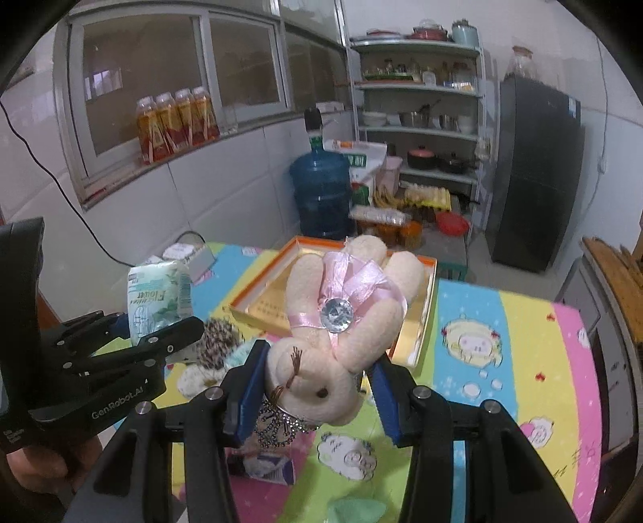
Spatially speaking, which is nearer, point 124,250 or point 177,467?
point 177,467

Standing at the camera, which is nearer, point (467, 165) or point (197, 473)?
point (197, 473)

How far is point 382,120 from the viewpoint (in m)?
1.554

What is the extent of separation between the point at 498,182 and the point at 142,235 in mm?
2200

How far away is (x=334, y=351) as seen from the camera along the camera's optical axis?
10.5 cm

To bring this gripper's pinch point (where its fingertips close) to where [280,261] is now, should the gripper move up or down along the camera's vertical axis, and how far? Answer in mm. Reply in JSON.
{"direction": "up", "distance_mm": 75}

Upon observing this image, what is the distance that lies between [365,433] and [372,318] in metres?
0.208

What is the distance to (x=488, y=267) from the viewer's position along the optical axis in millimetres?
1578

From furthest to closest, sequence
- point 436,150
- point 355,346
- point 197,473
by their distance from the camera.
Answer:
point 436,150 > point 355,346 > point 197,473

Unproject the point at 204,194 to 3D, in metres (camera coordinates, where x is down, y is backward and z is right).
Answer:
(-0.254, -0.641, -0.336)

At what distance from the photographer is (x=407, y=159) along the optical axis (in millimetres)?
1737

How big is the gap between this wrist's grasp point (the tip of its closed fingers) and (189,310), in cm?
9.8

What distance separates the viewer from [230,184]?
28.54 inches

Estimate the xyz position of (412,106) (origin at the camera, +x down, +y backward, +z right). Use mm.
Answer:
(-1449, -1564, 775)

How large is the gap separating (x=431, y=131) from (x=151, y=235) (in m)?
1.798

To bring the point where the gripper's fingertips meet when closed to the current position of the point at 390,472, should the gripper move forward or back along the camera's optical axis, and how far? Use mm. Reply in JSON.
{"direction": "forward", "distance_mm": 67}

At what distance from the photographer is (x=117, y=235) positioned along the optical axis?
41.9 cm

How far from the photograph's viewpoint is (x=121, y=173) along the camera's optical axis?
420 mm

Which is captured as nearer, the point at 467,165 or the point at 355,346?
the point at 355,346

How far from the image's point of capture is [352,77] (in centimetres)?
141.7

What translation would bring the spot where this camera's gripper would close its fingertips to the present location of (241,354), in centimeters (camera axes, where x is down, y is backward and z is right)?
(6.1, -17.7, -10.4)

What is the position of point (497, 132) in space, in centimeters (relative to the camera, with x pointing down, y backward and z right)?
(-120.0, -132.8, 145.1)

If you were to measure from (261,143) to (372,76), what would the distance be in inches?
49.53

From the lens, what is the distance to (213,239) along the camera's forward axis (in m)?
0.713

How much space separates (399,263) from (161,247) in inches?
24.61

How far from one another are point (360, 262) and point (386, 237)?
92.8 centimetres

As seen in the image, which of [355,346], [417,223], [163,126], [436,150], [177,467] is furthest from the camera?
[436,150]
